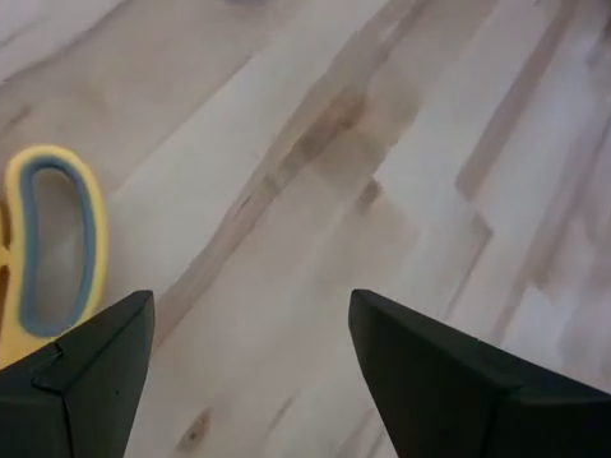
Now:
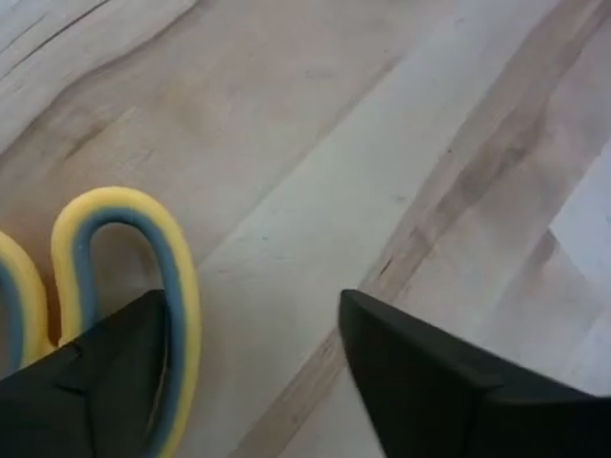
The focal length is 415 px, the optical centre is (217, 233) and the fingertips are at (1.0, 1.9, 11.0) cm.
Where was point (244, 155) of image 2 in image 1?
[134, 127]
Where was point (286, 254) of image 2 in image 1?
[169, 193]
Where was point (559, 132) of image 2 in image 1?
[376, 109]
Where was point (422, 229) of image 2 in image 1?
[272, 177]
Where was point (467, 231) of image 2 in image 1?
[308, 179]
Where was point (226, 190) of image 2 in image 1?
[122, 149]
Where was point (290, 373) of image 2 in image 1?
[180, 271]
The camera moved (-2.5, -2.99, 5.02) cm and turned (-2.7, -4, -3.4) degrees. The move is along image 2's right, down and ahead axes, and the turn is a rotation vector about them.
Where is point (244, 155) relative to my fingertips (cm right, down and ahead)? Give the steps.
Match in image 1: (134, 127)
Lens distortion: small
Without the rotation = (134, 127) rotated by (2.7, 4, 3.4) degrees = (170, 103)
Disparity in x = 170 - 244 = -74 px
Pixels from centre = 170 - 217 = -47 px
Depth = (focal length × move right - pixels from centre × move ahead) / disparity = (415 × (-2.5) - (-47) × 5.02) / (-74) = (-1037.5 - (-235.94)) / (-74) = -801.56 / (-74) = 10.8 cm
Right of the camera = (x - centre x) × depth / focal length = (244 - 217) × 10.8 / 415 = 0.7 cm
Down from the camera = (y - centre y) × depth / focal length = (155 - 233) × 10.8 / 415 = -2.0 cm
Offset = (right, down, depth) - fingertips = (0.7, -2.0, 10.8) - (1.0, 1.9, 11.0) = (-0.3, -3.9, -0.2) cm
Would closing now pinch that exact spot? no
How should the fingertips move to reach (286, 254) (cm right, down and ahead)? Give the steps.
Match in image 1: (169, 193)
Lens distortion: small
Without the rotation = (169, 193) rotated by (2.7, 4, 3.4) degrees = (201, 172)
Disparity in x = 201 - 286 = -85 px
Pixels from centre = 201 - 217 = -16 px
Depth = (focal length × move right - pixels from centre × move ahead) / disparity = (415 × (-2.5) - (-16) × 5.02) / (-85) = (-1037.5 - (-80.32)) / (-85) = -957.18 / (-85) = 11.3 cm
Right of the camera = (x - centre x) × depth / focal length = (286 - 217) × 11.3 / 415 = 1.9 cm
Down from the camera = (y - centre y) × depth / focal length = (254 - 233) × 11.3 / 415 = 0.6 cm
Offset = (right, down, depth) - fingertips = (1.9, 0.6, 11.3) - (1.0, 1.9, 11.0) = (0.9, -1.3, 0.3) cm
Would closing now pinch that exact spot? maybe
